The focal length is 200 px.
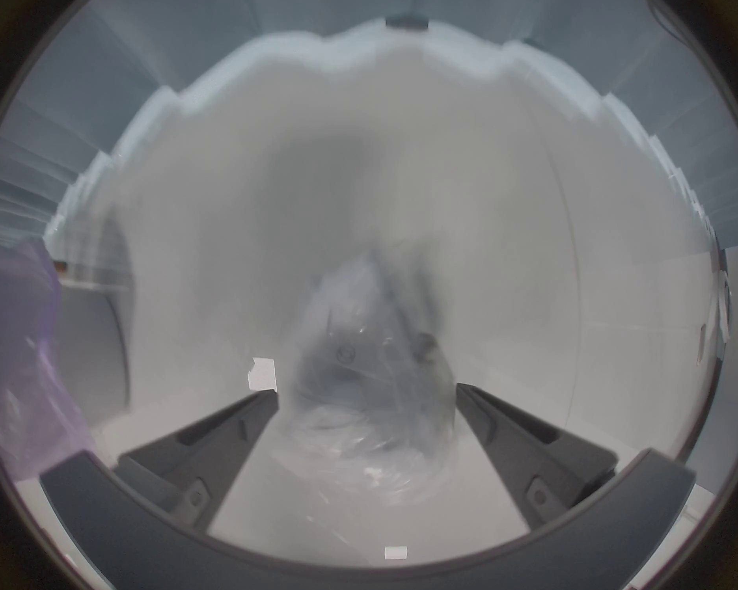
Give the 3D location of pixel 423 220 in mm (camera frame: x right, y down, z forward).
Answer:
(40, -54, 141)

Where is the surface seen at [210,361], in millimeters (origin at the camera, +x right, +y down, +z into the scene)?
(-136, 57, 143)

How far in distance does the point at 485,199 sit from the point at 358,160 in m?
0.106

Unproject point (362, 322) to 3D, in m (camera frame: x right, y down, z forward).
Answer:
(-0.004, 0.018, 0.137)

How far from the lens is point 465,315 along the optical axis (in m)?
0.135

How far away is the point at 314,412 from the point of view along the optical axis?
0.131m

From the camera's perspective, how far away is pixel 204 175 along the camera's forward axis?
6.14 inches

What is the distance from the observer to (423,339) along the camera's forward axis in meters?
0.135

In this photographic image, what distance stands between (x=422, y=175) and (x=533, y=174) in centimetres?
11.1

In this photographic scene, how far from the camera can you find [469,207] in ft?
0.457

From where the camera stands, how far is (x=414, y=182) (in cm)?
14.3

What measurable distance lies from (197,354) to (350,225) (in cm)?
17.3

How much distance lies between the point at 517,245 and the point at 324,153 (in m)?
0.175

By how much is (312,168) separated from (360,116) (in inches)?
2.83

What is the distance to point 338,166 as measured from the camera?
0.147 m

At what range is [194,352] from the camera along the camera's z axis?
0.474 ft

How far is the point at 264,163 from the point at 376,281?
0.489ft

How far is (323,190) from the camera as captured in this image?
146 mm
